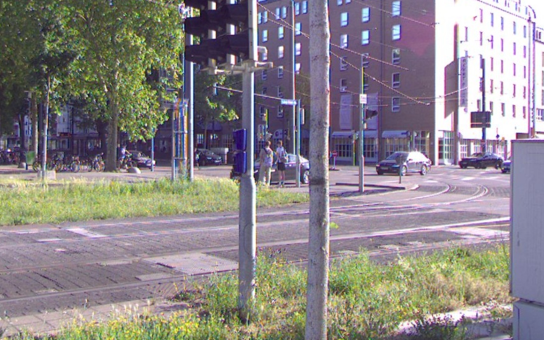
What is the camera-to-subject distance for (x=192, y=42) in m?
5.79

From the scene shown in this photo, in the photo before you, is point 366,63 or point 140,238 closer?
point 140,238

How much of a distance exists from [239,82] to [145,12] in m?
26.9

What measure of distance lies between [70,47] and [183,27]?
21.8 m

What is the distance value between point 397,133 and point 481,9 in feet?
68.1

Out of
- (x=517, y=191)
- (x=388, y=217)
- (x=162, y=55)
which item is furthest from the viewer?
(x=162, y=55)

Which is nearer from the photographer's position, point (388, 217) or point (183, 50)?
point (183, 50)

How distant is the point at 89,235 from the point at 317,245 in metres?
3.90

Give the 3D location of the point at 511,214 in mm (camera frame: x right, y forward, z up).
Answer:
(1642, 4632, -291)

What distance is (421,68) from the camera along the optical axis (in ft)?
240

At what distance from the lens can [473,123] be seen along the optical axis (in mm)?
80842

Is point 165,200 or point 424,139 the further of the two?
point 424,139

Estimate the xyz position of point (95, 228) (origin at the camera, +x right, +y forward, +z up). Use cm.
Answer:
(-328, 1104, -106)

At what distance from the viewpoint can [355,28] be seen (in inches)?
3119

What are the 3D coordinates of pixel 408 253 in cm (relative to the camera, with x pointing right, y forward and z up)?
(192, 935, -114)

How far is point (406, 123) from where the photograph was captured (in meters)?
74.6

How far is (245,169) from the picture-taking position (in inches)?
232

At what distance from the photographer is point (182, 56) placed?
19.7 ft

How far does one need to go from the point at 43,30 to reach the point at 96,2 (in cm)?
609

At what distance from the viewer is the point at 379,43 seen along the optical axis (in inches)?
3023

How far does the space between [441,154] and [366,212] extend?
6203cm

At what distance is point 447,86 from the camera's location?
247 feet

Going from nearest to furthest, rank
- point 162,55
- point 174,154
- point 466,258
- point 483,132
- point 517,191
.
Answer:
point 517,191
point 466,258
point 174,154
point 162,55
point 483,132
